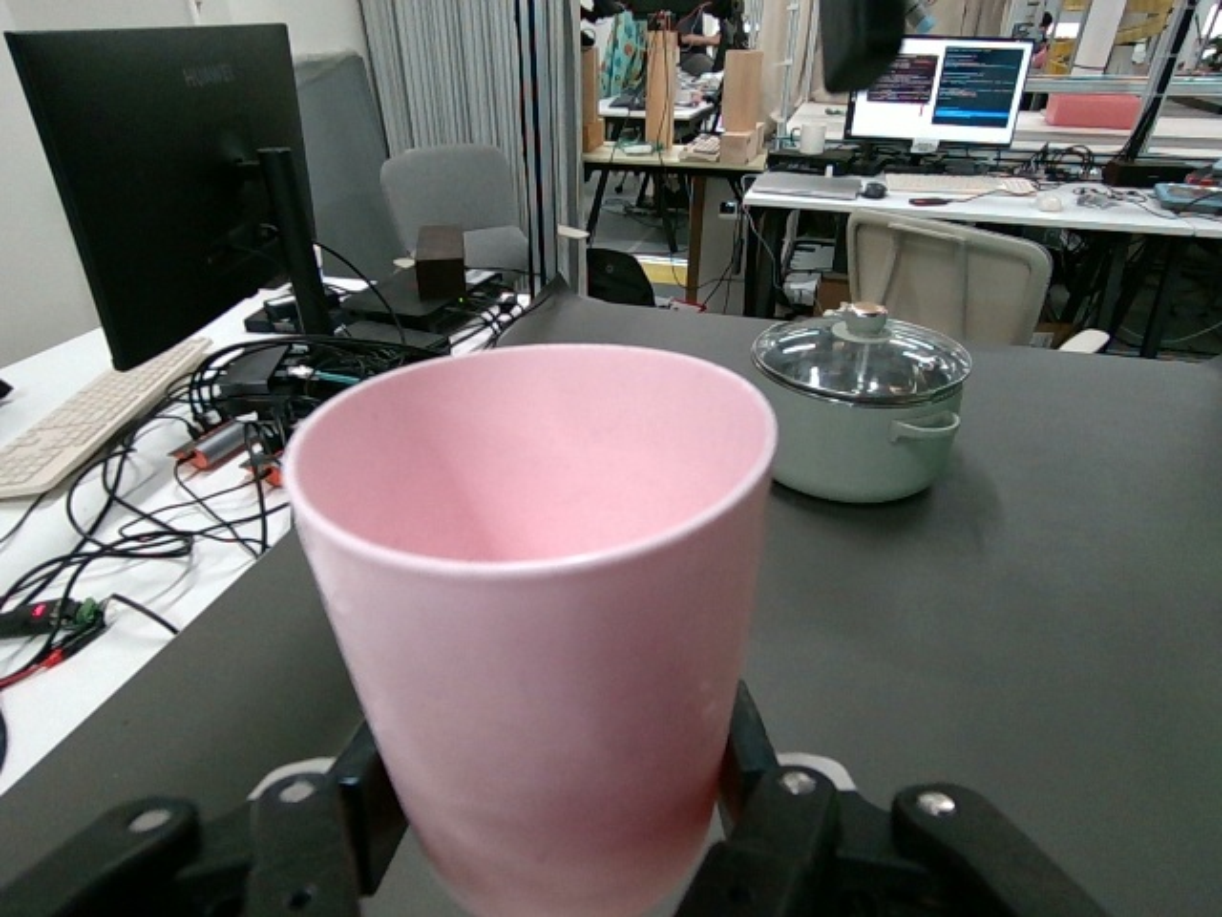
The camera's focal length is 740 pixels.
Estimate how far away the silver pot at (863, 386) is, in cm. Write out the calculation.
Actual span ≈ 21.1 cm
Opposite edges: (853, 307), (886, 499)
Span in pixels = √((886 − 853)² + (499 − 307)²) = 195 px
Distance = focal length × actual span / span in pixels = 740 × 21.1 / 195 = 80.1 cm
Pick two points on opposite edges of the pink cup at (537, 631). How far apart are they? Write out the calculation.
Actual span ≈ 5.2 cm
Opposite edges: (335, 631), (745, 631)
Span in pixels = 745 − 335 = 410 px
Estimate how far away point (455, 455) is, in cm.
13.2
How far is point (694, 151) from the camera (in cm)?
259.5
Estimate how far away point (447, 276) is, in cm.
124.6
